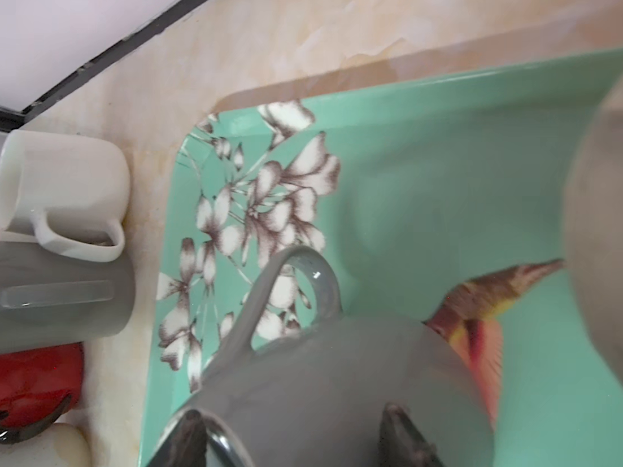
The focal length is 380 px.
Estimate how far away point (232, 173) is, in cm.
26.4
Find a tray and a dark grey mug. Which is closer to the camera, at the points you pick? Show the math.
Tray: pixel (431, 165), depth ≈ 17.2 cm
Dark grey mug: pixel (31, 299), depth ≈ 25.0 cm
Comparison: 17.2 < 25.0
Answer: tray
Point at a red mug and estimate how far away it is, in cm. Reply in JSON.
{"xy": [17, 388], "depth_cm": 34.1}
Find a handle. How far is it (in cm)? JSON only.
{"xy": [62, 245], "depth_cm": 29.5}
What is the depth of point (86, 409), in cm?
37.9
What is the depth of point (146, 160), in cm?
35.1
